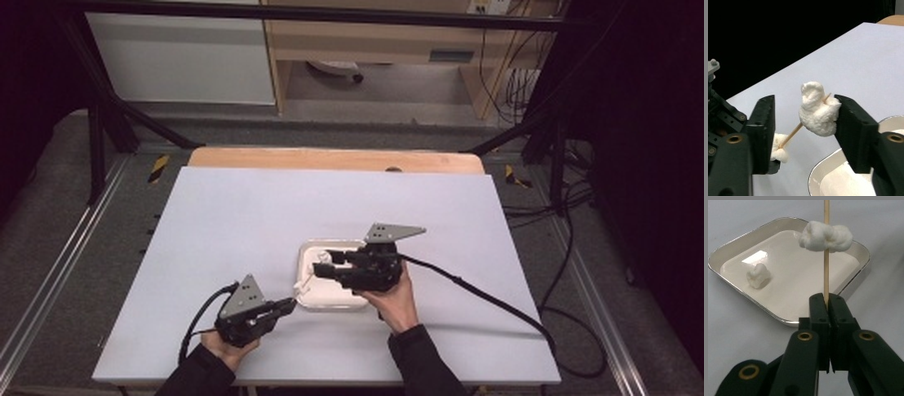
Q: Tell me the distance between the camera and the marshmallow near (816, 113). Use mm.
A: 92 mm.
Q: Compute the depth of the surface at (812, 109) in camera coordinates. Use mm.
A: 92 mm.
Q: the depth at the surface at (857, 180)? Use mm.
A: 199 mm.
Q: Compute the depth of the surface at (860, 180) in camera coordinates. Use mm.
A: 198 mm.
